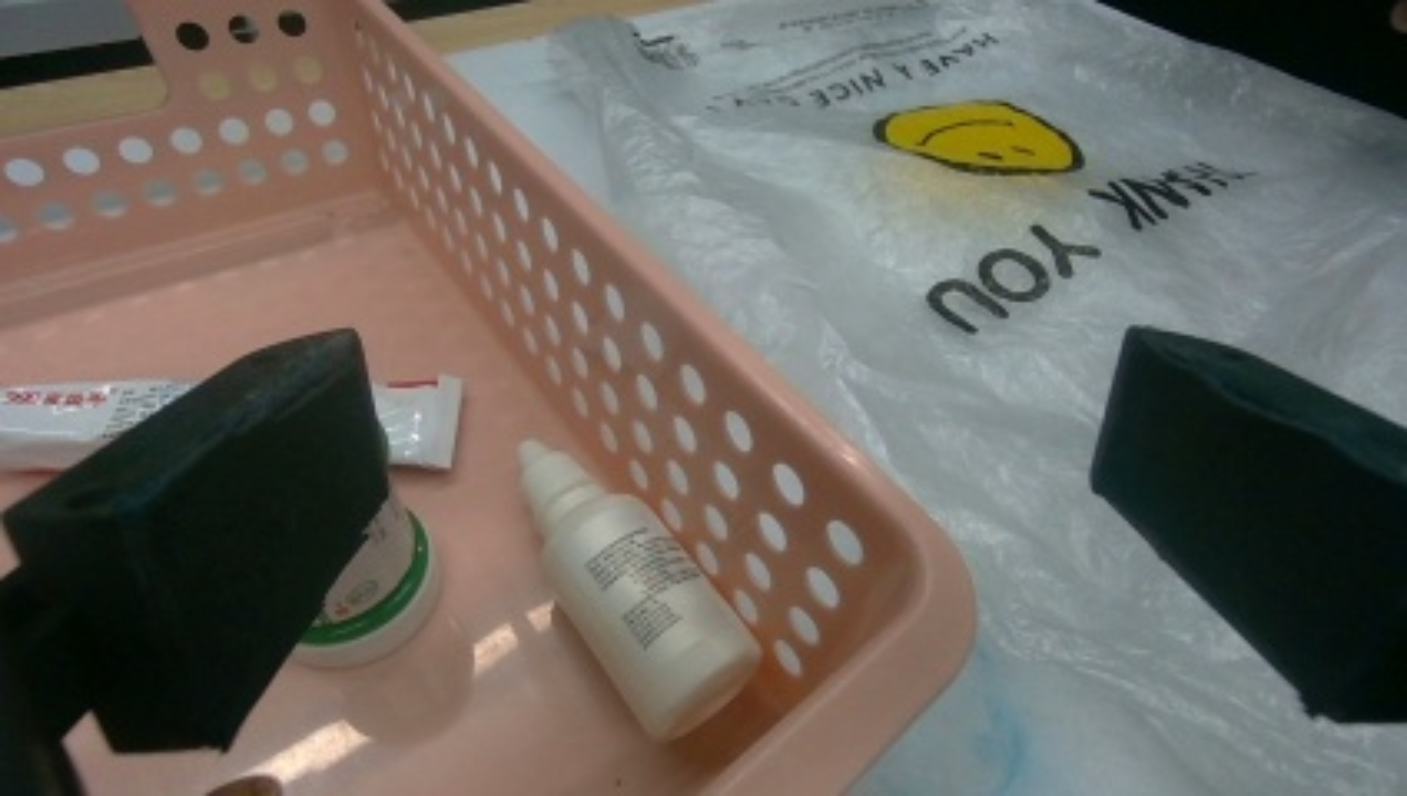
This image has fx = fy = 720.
Pushing the small white bottle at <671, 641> to the pink basket at <323, 197> moves it, in depth from the camera, farther
In this photo, the way the small white bottle must go, left or right, to reach the pink basket at <323, 197> is left.
The pink basket at <323, 197> is the target; the vertical direction the small white bottle needs to travel in the image is up.
